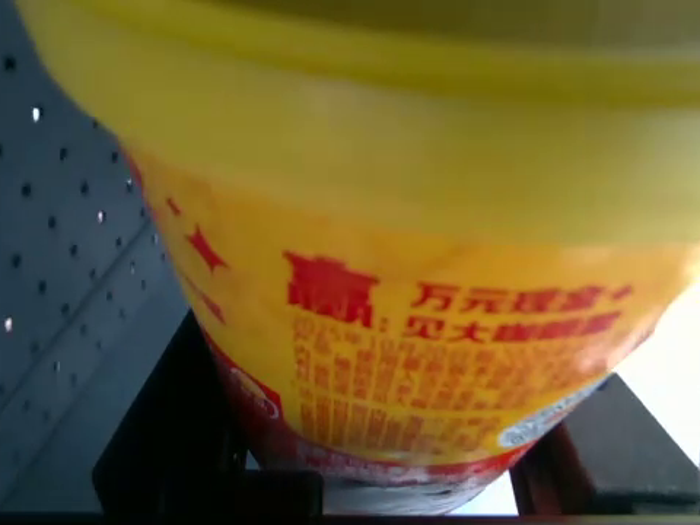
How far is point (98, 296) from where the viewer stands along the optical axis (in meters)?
0.284

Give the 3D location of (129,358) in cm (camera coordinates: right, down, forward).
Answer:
(-14.6, 6.3, 30.7)

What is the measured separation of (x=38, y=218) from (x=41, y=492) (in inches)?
6.48

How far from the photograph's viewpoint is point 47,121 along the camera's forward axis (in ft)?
0.689

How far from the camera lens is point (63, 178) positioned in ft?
0.759

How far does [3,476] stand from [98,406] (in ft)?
0.193

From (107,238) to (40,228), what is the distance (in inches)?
1.92

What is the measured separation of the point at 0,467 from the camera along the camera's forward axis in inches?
9.90

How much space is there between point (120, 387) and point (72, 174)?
5.50 inches

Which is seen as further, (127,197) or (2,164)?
(127,197)

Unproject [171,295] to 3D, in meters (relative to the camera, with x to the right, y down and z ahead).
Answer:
(-0.128, 0.024, 0.334)

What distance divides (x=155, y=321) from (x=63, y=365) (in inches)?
2.52

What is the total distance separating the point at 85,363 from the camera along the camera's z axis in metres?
0.289

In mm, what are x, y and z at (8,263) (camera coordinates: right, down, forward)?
(-163, 0, 217)

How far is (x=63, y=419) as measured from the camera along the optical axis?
28.4 cm

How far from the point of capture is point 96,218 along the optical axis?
0.861ft

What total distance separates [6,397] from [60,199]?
0.111 metres

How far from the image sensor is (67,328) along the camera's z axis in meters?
0.270

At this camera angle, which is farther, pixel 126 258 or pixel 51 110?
pixel 126 258

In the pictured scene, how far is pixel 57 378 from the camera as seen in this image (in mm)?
272
